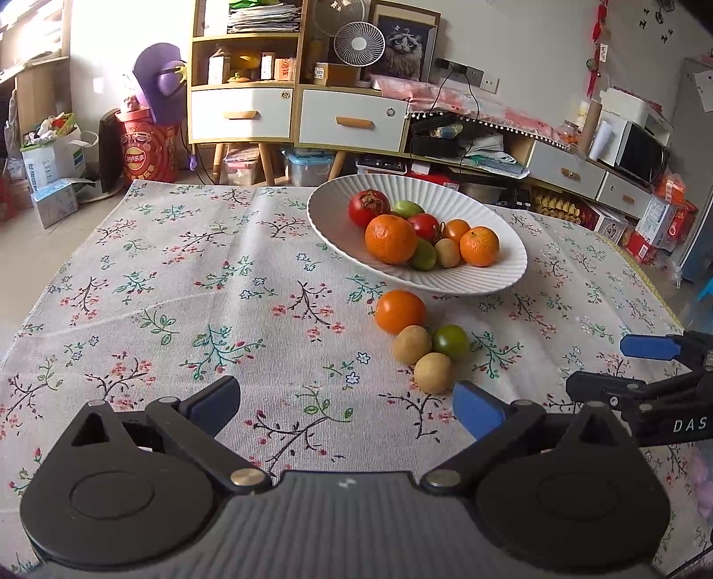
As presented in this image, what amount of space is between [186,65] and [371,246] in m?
1.145

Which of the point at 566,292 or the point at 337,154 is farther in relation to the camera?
the point at 337,154

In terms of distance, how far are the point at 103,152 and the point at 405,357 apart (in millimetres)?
1321

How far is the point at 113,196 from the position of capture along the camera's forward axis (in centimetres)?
106.0

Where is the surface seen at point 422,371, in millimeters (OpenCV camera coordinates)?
(47, 40, 197)

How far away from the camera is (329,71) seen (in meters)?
0.882

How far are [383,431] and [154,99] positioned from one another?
1279 mm

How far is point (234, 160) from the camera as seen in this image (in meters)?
1.108

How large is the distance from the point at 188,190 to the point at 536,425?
0.444 metres

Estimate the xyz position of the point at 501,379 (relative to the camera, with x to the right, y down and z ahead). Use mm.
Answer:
(111, 53, 214)

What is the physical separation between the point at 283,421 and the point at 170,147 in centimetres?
131.6

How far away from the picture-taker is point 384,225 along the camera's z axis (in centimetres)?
25.3

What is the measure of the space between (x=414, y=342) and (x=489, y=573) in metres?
0.178

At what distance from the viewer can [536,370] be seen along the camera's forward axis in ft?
0.729

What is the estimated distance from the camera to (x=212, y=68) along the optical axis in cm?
84.5

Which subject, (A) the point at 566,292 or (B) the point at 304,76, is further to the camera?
(B) the point at 304,76

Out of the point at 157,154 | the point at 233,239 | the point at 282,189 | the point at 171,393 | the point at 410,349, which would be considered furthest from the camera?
the point at 157,154

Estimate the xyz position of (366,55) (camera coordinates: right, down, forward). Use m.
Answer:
(0.073, -0.887, 0.938)

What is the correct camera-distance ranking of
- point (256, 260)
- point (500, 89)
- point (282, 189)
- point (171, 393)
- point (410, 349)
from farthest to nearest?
1. point (500, 89)
2. point (282, 189)
3. point (256, 260)
4. point (410, 349)
5. point (171, 393)

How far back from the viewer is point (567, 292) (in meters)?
0.310

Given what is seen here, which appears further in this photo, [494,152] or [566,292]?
[494,152]

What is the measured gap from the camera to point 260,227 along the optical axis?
12.39 inches

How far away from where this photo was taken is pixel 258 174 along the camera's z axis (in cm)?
118.0
